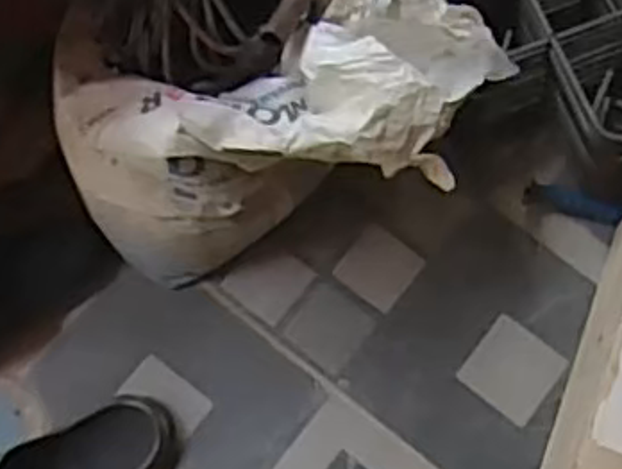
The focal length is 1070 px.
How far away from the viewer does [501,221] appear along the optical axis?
3.707 feet

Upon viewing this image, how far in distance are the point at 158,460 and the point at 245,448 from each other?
87 mm

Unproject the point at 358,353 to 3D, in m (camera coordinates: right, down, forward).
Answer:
(0.049, 0.123, 1.107)

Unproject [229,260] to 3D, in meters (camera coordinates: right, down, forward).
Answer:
(-0.082, 0.026, 1.096)

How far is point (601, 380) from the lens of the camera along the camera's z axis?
35.17 inches

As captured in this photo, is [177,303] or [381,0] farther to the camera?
[177,303]

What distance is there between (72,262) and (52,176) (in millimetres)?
90

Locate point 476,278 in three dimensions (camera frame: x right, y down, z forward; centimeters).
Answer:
(17.5, 4.6, 112.1)

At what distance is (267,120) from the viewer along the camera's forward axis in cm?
89.8

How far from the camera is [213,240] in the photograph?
103.8 cm

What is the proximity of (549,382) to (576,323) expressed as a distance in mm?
70

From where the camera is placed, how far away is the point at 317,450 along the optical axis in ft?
3.536

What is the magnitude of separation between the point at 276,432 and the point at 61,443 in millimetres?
207

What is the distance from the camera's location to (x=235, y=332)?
1.108 m

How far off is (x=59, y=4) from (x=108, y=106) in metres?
0.163

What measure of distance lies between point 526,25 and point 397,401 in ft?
1.351

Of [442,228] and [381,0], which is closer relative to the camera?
[381,0]

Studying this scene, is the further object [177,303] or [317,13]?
[177,303]

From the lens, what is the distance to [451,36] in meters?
0.926

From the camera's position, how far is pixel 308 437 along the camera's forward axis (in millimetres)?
1082

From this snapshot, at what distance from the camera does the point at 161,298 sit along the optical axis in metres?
1.113
